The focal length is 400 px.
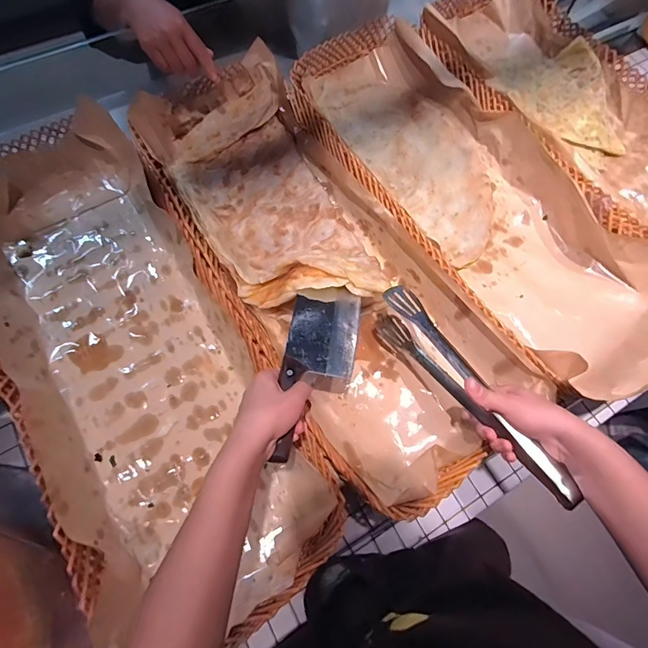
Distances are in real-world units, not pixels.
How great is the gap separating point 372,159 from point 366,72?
0.780 feet

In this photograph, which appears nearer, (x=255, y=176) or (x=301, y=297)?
(x=301, y=297)

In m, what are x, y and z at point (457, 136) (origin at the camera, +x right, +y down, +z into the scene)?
(0.271, -0.380, 0.808)

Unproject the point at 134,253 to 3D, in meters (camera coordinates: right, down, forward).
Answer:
(-0.318, -0.117, 0.668)

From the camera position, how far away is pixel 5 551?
0.488 m

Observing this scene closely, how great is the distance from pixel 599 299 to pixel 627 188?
0.969ft

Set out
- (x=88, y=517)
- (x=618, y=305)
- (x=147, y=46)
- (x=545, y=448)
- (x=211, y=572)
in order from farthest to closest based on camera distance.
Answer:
(x=618, y=305), (x=147, y=46), (x=88, y=517), (x=545, y=448), (x=211, y=572)

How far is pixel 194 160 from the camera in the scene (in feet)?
2.352

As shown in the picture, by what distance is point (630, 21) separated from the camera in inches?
43.81

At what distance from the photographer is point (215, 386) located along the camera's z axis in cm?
60.8

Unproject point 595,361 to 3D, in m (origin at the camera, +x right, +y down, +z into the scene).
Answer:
(0.399, 0.055, 0.587)

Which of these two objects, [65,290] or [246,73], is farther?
[246,73]

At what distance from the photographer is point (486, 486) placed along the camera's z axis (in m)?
0.631

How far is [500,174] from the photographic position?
0.785 metres

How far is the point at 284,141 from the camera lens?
0.761 m

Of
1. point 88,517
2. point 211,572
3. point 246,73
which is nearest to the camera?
point 211,572

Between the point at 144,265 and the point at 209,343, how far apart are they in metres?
0.178

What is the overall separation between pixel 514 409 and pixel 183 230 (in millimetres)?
517

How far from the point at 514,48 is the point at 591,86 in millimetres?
198

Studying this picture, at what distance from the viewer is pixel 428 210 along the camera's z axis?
732mm

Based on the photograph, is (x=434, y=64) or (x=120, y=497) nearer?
(x=120, y=497)

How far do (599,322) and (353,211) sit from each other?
44.4 cm

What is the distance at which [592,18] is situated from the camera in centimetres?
111.4
